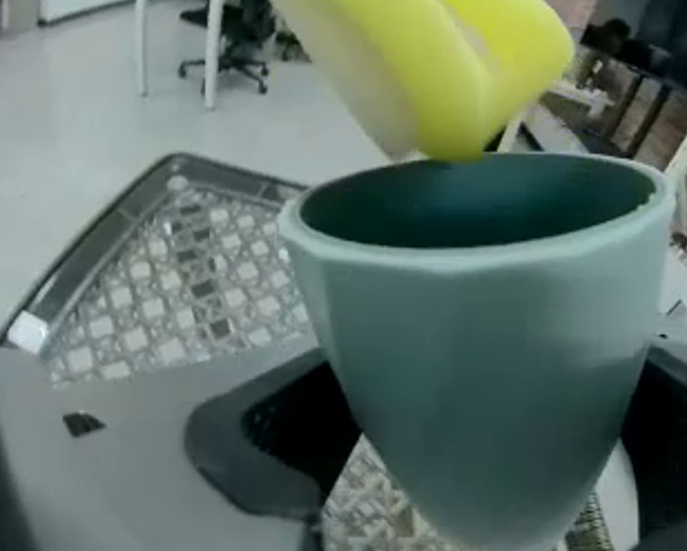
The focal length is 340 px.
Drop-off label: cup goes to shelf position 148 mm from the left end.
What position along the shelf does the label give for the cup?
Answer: 148 mm
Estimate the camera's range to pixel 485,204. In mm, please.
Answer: 100
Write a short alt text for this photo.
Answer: A grey-green cup close to the camera, with a soft-looking yellow object just above its rim.
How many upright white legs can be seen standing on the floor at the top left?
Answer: Two
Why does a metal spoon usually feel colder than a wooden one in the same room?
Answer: Metal conducts heat away from your hand faster than wood does.
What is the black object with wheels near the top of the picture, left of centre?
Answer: An office chair
